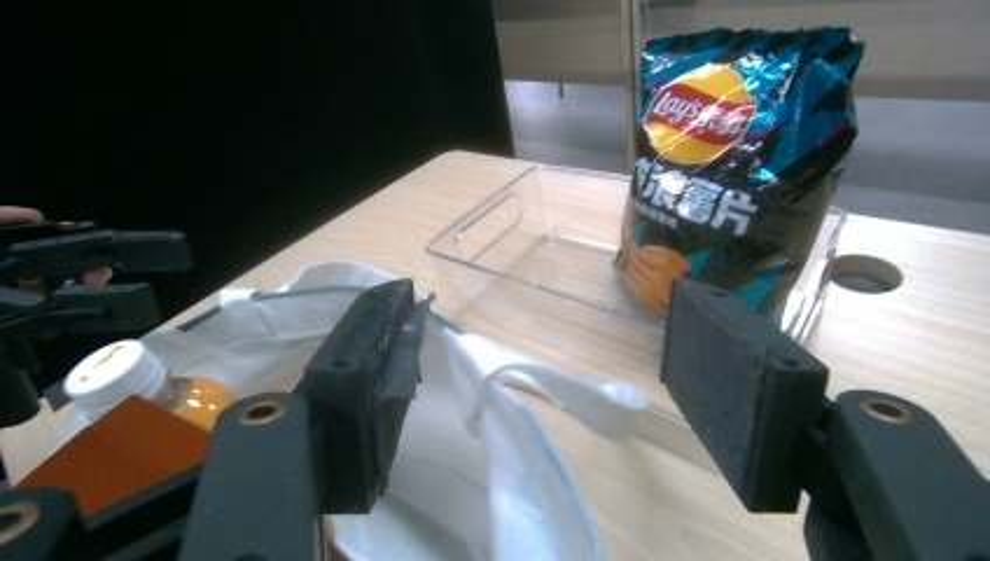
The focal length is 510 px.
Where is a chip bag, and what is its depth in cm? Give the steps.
Position in the image: (748, 113)
Endpoints: (641, 158), (835, 181)
Span in the image = sqrt((835 - 641)^2 + (181 - 158)^2) = 195 px
Actual span: about 10.2 cm
Depth = focal length * actual span / span in the image = 510 * 10.2 / 195 = 26.7 cm
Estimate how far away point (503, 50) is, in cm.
195.6
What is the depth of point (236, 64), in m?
1.212
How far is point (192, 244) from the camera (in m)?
1.245
